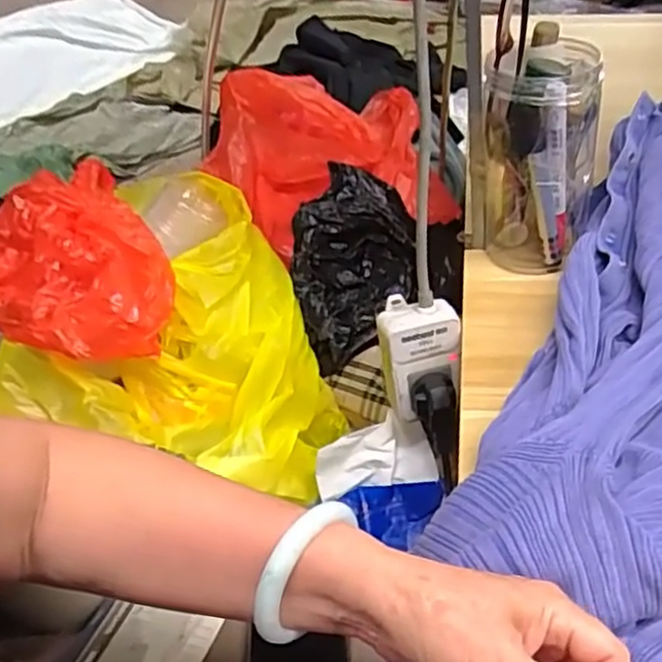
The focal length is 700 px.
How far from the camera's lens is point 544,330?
0.518 metres

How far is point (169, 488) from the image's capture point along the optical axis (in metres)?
0.337

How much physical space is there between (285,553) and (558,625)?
0.123 m

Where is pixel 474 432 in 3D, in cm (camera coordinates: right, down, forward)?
(9.6, 6.8, 44.8)

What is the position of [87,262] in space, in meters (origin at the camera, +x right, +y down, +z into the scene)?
(-0.173, -0.047, 0.556)

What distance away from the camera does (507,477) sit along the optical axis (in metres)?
0.368

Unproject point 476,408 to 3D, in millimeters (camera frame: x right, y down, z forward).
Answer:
(101, 53, 464)

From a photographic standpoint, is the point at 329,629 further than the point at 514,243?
No

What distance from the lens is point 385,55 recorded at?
1206mm

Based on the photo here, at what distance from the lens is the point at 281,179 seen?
2.676 ft

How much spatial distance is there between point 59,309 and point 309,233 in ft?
0.823

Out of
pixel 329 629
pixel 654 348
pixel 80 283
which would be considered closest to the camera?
pixel 329 629

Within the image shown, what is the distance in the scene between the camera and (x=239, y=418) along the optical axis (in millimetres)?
569

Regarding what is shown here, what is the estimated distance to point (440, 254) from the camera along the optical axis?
662mm

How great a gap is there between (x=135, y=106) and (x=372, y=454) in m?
2.342

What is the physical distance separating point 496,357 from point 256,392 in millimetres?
206

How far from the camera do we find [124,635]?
54.1 cm

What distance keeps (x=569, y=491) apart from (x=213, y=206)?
1.670 ft

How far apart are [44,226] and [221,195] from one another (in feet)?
0.618

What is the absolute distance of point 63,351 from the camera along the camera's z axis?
0.573 metres

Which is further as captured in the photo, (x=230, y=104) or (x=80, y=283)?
(x=230, y=104)

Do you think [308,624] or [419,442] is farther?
[419,442]

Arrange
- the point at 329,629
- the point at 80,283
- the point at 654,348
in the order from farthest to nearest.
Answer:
the point at 80,283
the point at 654,348
the point at 329,629
